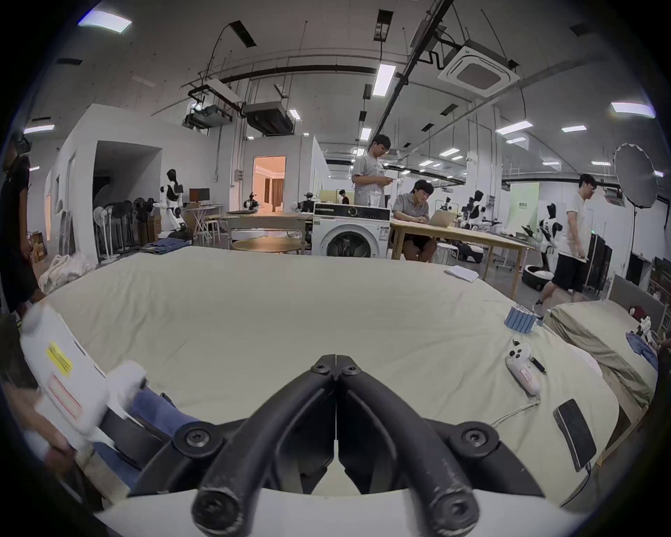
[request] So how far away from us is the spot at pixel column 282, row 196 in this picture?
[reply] About 6.04 m.
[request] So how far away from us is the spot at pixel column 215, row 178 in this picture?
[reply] About 5.06 m.
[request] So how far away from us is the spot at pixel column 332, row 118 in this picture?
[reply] About 6.64 m.
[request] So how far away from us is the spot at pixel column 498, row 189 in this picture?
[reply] About 4.70 m.
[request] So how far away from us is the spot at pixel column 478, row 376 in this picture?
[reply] About 0.28 m.
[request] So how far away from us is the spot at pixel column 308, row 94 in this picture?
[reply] About 5.15 m.
